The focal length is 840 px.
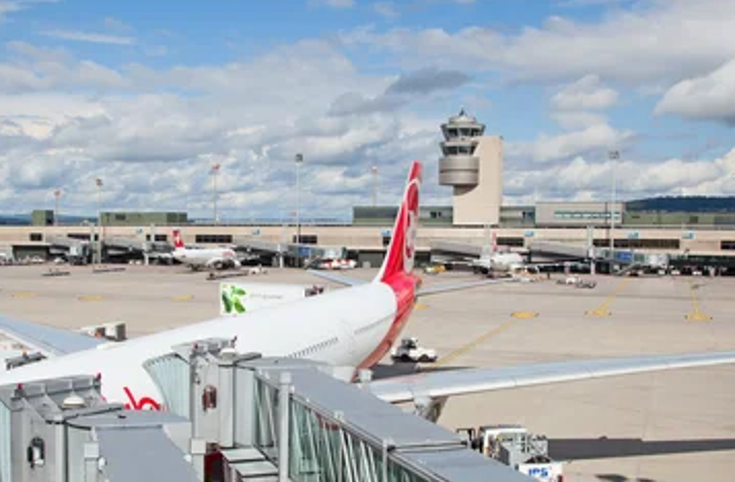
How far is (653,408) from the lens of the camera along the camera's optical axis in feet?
125

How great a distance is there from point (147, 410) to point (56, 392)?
1982 mm

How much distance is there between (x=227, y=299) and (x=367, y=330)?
2400cm

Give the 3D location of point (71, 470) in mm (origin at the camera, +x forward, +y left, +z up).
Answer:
(15304, 5620, -4358)

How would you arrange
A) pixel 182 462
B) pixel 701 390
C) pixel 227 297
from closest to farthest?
1. pixel 182 462
2. pixel 701 390
3. pixel 227 297

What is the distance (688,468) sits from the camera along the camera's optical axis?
29.0 metres

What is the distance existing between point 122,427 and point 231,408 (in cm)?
518

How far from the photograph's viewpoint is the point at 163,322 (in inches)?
2519

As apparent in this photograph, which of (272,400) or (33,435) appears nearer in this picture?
(33,435)

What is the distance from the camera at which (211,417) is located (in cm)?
2028

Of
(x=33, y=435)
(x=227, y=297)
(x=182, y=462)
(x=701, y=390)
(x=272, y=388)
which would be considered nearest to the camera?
(x=182, y=462)

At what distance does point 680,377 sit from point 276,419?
3287 centimetres

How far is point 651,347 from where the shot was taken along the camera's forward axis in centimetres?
5551

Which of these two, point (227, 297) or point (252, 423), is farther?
point (227, 297)

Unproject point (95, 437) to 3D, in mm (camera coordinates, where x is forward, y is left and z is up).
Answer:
(14536, 4871, -3529)

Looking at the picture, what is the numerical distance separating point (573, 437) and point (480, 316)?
4063cm

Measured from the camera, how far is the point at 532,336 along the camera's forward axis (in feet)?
198

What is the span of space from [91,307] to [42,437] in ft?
196

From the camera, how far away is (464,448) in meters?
14.2

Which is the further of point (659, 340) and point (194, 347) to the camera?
point (659, 340)

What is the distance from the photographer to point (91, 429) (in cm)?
1478

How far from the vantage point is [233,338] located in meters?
24.2

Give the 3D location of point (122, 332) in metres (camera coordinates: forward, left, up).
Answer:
(43.60, 13.06, -4.89)
